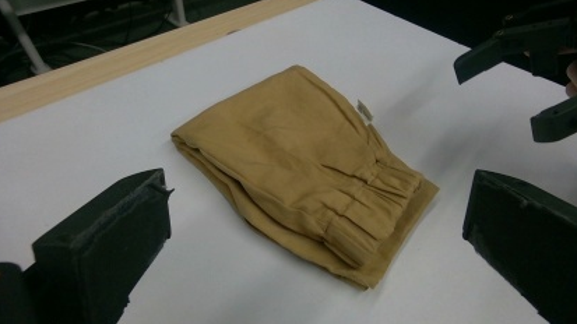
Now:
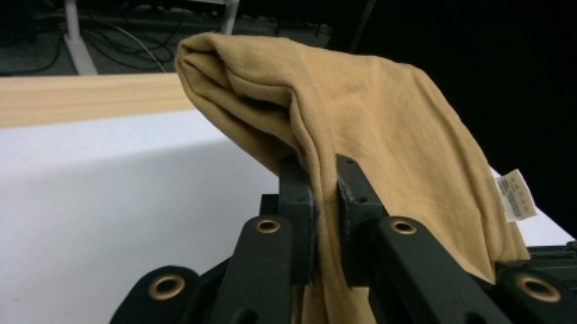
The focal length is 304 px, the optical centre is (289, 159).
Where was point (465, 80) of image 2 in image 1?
out of view
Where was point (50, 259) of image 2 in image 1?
[64, 197]
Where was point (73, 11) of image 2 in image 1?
[27, 42]
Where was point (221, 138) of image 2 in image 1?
[173, 83]
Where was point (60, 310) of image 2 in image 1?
hidden
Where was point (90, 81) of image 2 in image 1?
[50, 76]
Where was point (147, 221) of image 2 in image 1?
[128, 155]
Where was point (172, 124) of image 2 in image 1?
[128, 84]
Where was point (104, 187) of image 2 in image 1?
[87, 143]
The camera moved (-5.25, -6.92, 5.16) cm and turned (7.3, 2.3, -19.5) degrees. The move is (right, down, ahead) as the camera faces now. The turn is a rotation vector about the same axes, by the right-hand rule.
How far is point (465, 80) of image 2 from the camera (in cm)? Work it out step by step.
In image 1: out of view, so can't triangulate
Estimated depth ≈ 113.9 cm
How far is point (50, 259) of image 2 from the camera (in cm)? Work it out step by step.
In image 1: (64, 197)
Lens distortion: small
Corrected for the turn = (64, 197) rotated by (-7.3, -2.3, 19.5) degrees = (36, 155)
Parallax in y = 155 − 259 = -104 px
Pixels from centre = 155 − 159 = -4 px
Depth = (focal length × move down − pixels from centre × move ahead) / parallax = (304 × (-6.92) − (-4) × 5.16) / (-104) = (-2103.68 − (-20.64)) / (-104) = -2083.04 / (-104) = 20.0 cm
